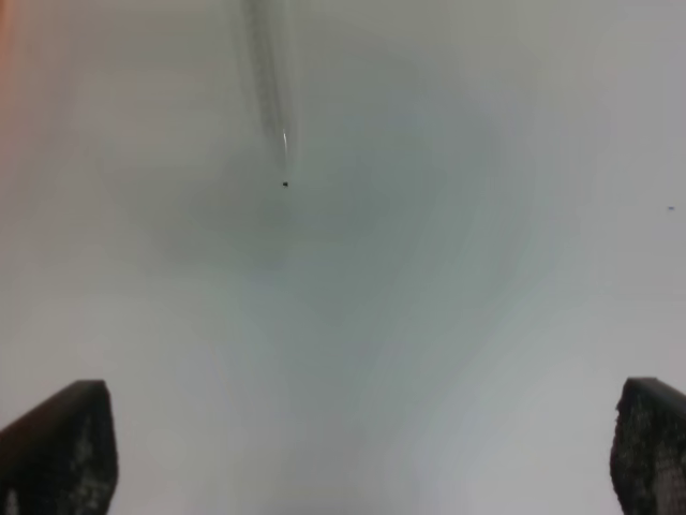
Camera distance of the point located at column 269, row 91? 350 millimeters or so.
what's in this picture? a pale, mostly empty surface with a thin, see-through pointed object coming in from the top, a couple of tiny dark specks, and dark gripper fingers in the bottom corners.
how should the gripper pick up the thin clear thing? close the fingers gently across its narrow width, since it looks slim and may be delicate.
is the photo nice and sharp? not really, it looks soft and hazy with low contrast.
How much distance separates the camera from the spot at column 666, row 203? Its depth is about 350 millimeters.
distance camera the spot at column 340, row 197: 347 millimeters.
